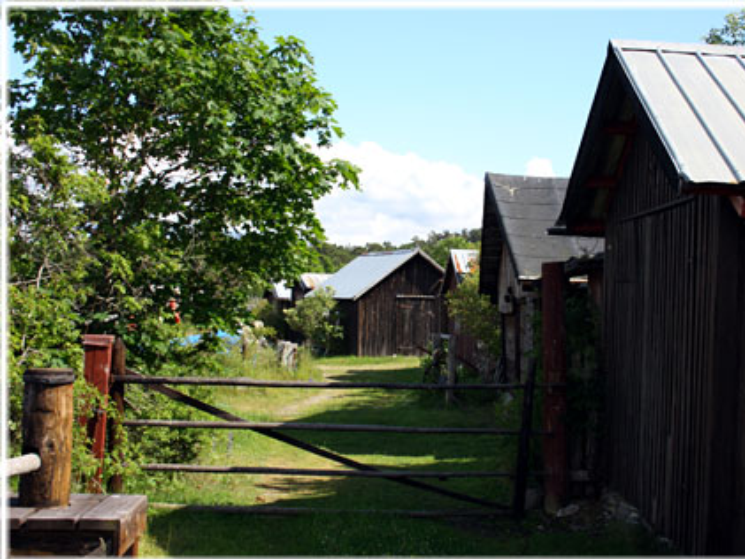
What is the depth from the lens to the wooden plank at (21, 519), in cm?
385.5
